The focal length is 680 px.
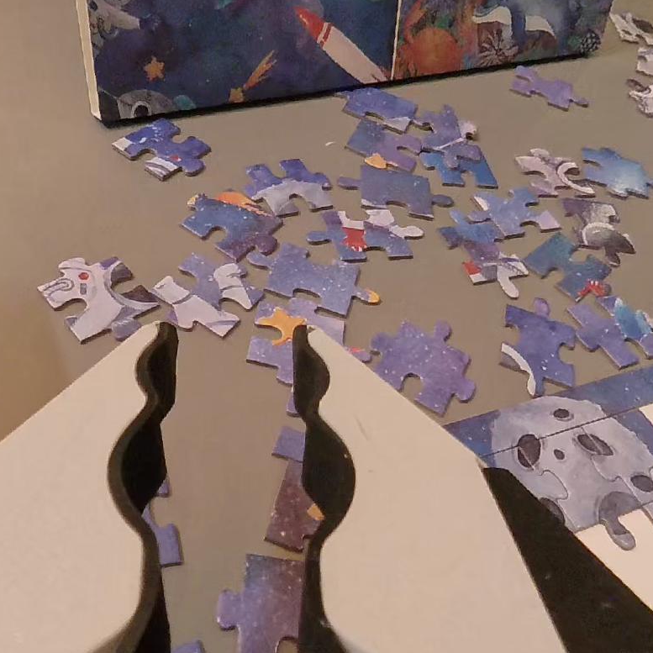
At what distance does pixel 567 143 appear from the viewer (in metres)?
0.362

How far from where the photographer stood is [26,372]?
0.645 feet

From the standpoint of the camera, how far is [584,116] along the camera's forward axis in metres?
0.386

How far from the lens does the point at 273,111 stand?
0.320 metres

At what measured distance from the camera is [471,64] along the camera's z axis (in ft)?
1.254

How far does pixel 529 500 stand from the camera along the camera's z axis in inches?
3.59

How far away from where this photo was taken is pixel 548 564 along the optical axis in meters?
0.081

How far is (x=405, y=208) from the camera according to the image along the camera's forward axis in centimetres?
29.7

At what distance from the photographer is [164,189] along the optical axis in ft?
0.876
